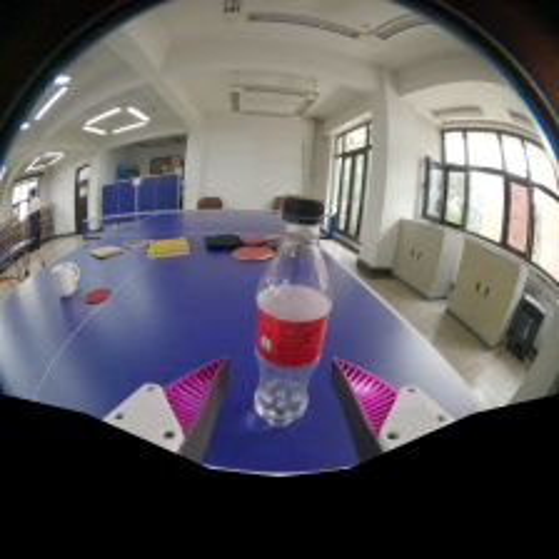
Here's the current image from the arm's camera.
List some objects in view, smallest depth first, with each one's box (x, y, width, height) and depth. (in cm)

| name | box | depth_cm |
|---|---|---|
| clear plastic bottle | [255, 197, 77, 230] | 15.8 |
| black case | [205, 235, 40, 15] | 100.5 |
| red table tennis paddle | [240, 235, 40, 12] | 106.8 |
| beige metal cabinet | [392, 220, 72, 79] | 232.5 |
| brown chair | [197, 197, 25, 13] | 552.8 |

